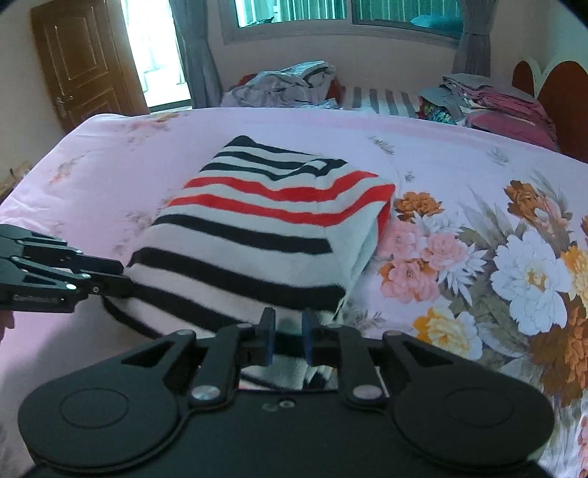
How far does the surface at [165, 220] lie from the point of view of this shot? Use centimetres. Roughly is fine.
25 cm

Which one is more distant from the lens: the surface at [75, 255] or the surface at [79, 281]?
the surface at [75, 255]

I'd like to know which is nearer the camera: the surface at [121, 337] or the surface at [124, 208].
the surface at [121, 337]

nearer the camera? the surface at [443, 97] or the surface at [329, 99]
the surface at [443, 97]

Distance of the surface at [79, 281] relative to the surface at [75, 255]? Use centimetres. Roughly is fine.
7 cm

